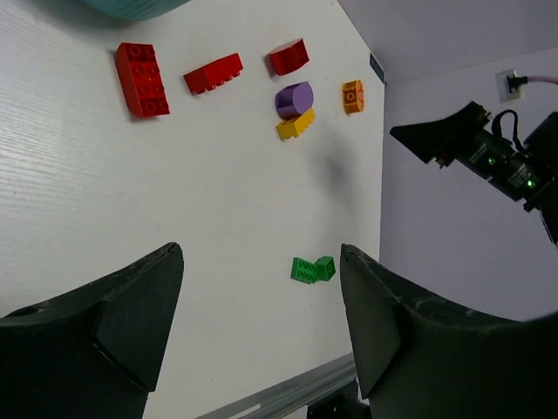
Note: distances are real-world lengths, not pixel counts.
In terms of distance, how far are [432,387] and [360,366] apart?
0.053m

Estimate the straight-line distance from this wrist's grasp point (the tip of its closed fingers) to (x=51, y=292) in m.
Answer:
0.203

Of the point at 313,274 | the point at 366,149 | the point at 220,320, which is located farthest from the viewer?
the point at 366,149

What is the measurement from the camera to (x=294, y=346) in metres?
0.537

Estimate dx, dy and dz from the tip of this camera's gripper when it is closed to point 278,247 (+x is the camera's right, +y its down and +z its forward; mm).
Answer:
(14, 34, 354)

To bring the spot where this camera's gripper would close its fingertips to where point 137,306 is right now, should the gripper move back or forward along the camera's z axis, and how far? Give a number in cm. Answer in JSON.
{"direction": "back", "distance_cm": 4.9}

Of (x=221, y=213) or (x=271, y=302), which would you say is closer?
(x=221, y=213)

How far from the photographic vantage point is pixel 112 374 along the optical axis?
8.5 cm

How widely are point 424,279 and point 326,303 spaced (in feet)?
1.121

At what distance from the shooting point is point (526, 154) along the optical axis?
47.0 centimetres

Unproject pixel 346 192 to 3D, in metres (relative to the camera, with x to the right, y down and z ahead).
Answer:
(0.151, -0.041, 0.698)

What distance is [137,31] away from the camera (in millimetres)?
321

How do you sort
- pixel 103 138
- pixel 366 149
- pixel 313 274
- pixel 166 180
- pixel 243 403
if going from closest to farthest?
pixel 103 138
pixel 166 180
pixel 243 403
pixel 313 274
pixel 366 149

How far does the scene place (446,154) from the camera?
1.646ft

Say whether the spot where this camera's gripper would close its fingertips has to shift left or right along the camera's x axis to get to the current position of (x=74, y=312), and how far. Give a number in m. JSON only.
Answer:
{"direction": "left", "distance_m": 0.038}

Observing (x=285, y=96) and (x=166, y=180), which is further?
(x=285, y=96)

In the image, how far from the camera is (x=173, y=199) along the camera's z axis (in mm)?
353

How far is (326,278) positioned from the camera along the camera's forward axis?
58.4 centimetres

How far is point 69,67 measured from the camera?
0.272 metres

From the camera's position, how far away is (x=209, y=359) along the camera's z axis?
1.285 ft

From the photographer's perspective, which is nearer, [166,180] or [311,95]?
[166,180]

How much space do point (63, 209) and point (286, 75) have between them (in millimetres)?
380

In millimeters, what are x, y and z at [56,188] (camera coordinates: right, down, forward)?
(-168, -18, 264)

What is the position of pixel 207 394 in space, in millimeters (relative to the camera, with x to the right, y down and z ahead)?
(-75, 207, 388)

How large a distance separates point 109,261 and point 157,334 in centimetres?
20.7

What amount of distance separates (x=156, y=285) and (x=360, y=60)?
78.4cm

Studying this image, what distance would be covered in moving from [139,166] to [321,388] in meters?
0.497
